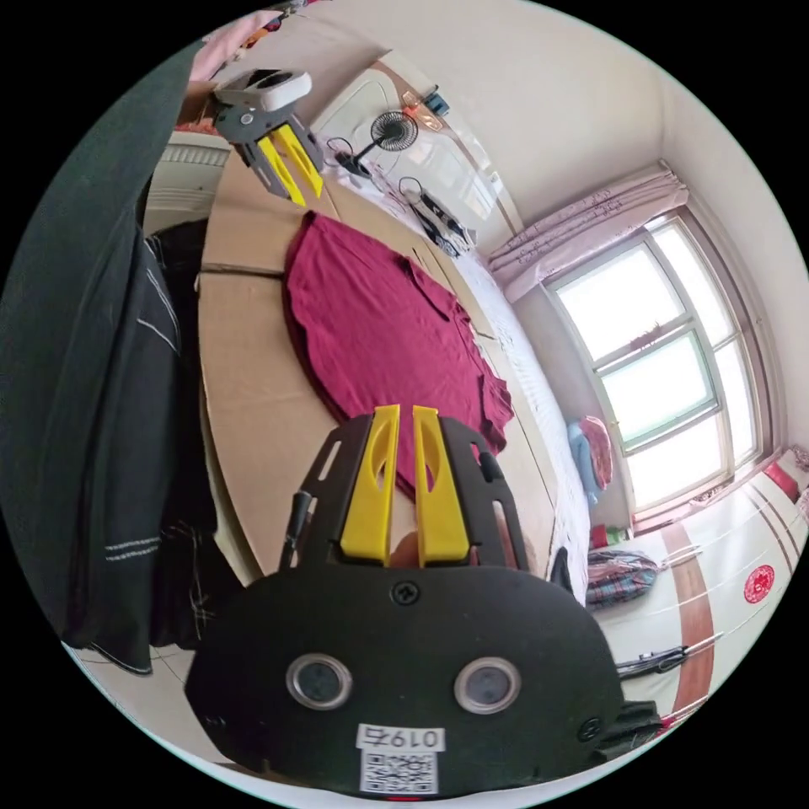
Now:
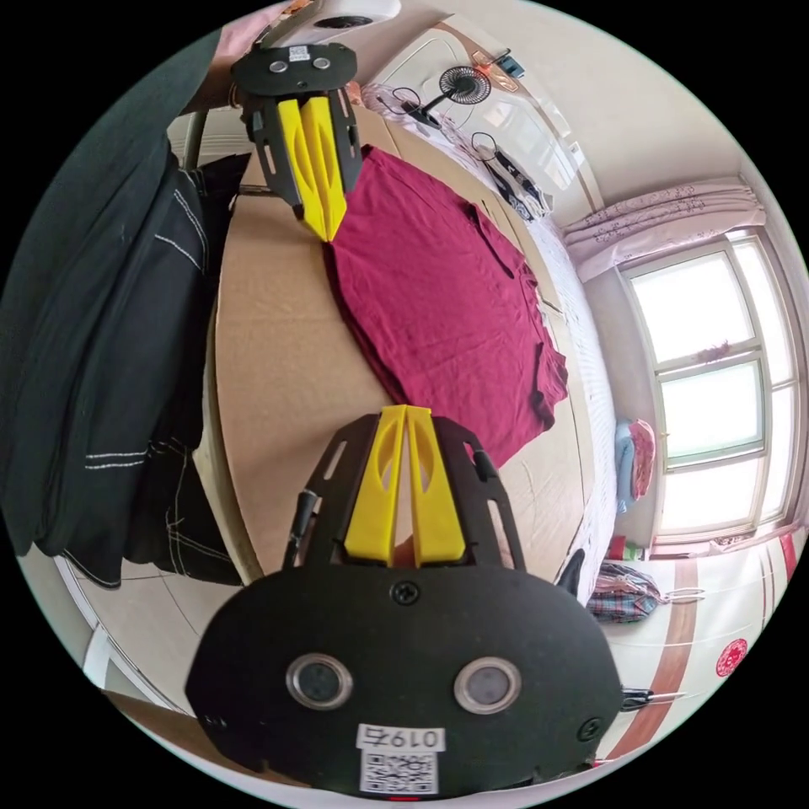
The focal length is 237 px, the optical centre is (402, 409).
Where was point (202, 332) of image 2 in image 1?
[194, 421]
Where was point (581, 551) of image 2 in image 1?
[562, 549]
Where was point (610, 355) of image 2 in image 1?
[547, 364]
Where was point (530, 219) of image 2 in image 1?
[456, 255]
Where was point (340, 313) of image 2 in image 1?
[314, 389]
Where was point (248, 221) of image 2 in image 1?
[214, 302]
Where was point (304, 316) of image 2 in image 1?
[284, 396]
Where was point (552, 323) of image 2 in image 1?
[489, 352]
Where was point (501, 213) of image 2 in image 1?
[431, 257]
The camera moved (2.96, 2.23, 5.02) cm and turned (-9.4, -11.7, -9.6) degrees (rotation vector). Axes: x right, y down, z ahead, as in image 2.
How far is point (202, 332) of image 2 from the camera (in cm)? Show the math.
Match in image 1: (194, 421)
Lens distortion: too large to triangulate
Depth ≈ 18.6 cm
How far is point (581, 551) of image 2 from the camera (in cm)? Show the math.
Match in image 1: (562, 549)
Lens distortion: too large to triangulate
Depth ≈ 81.8 cm
